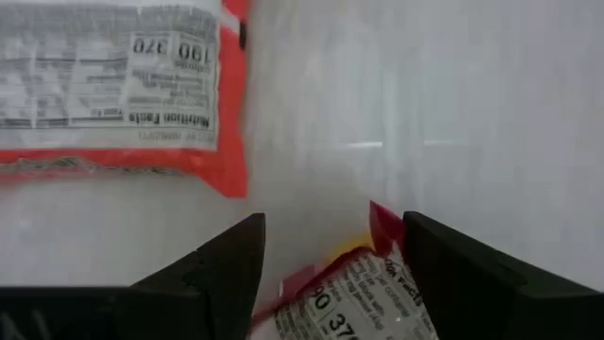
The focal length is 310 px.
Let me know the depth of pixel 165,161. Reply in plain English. Roughly 105 mm.
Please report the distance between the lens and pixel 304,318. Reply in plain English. The depth is 91 mm.
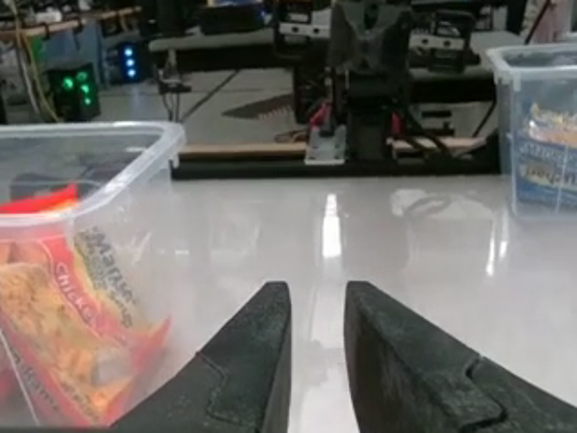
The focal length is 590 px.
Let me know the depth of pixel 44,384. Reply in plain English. Roughly 310 mm.
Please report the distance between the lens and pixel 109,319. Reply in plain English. The depth is 349 mm.
